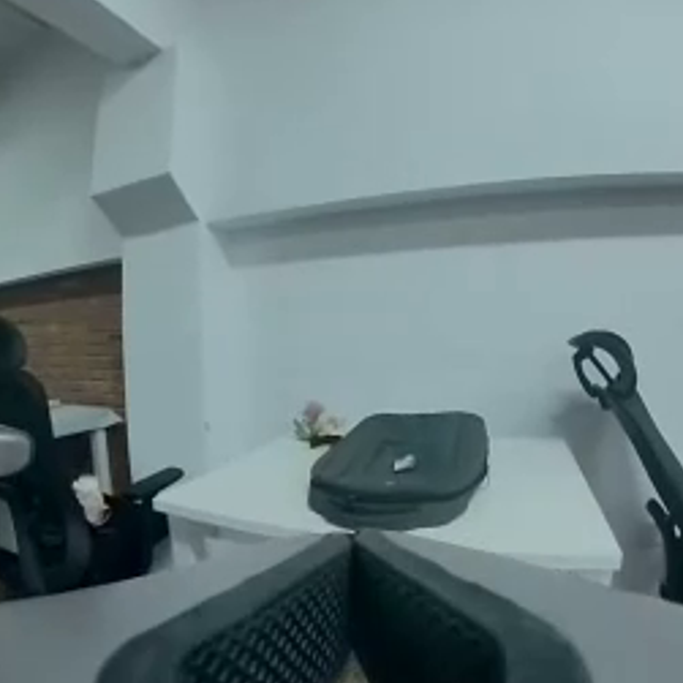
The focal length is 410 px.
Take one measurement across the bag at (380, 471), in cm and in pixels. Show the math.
Actual size ~ 31.7 cm
Edges: (310, 474), (484, 468)
Size in the image = sqrt((484 - 310)**2 + (474 - 468)**2) = 174 px
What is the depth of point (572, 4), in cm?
103.5
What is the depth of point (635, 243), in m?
1.15
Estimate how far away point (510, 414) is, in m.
1.26
